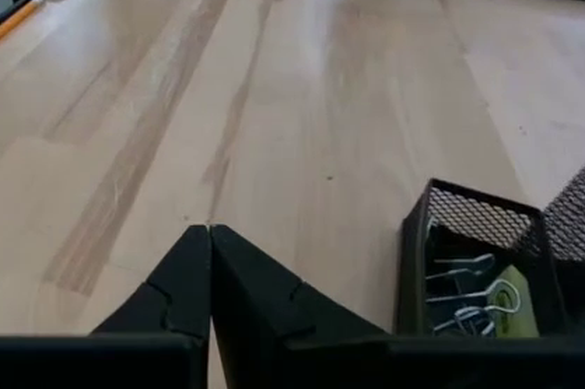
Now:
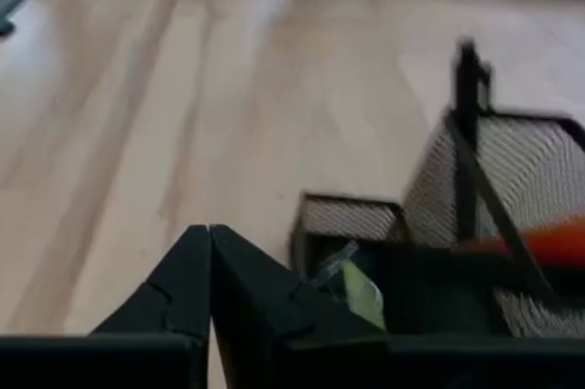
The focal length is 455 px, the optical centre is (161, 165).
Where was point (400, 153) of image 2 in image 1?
[462, 151]
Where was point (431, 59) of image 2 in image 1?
[503, 61]
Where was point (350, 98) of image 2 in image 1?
[411, 91]
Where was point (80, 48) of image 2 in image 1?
[135, 15]
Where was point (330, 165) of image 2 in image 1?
[386, 155]
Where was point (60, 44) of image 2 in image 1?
[116, 9]
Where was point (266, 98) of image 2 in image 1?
[322, 82]
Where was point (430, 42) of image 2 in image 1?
[502, 44]
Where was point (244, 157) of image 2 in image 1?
[295, 137]
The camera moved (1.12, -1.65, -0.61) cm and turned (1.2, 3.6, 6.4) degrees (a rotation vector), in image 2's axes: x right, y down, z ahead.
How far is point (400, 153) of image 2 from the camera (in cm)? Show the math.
Same point in image 1: (462, 151)
Lens distortion: small
Corrected for the turn = (462, 151) rotated by (-1.2, -3.6, -6.4) degrees = (419, 130)
Parallax in y = 130 − 153 = -23 px
Pixels from centre = 130 − 165 = -35 px
Depth = (focal length × move down − pixels from centre × move ahead) / parallax = (455 × (-1.65) − (-35) × (-0.61)) / (-23) = (-750.75 − 21.35) / (-23) = -772.1 / (-23) = 33.6 cm
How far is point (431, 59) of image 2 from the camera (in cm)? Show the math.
Same point in image 1: (503, 61)
Lens distortion: small
Corrected for the turn = (503, 61) rotated by (-1.2, -3.6, -6.4) degrees = (446, 41)
Parallax in y = 41 − 59 = -18 px
Pixels from centre = 41 − 165 = -124 px
Depth = (focal length × move down − pixels from centre × move ahead) / parallax = (455 × (-1.65) − (-124) × (-0.61)) / (-18) = (-750.75 − 75.64) / (-18) = -826.39 / (-18) = 45.9 cm
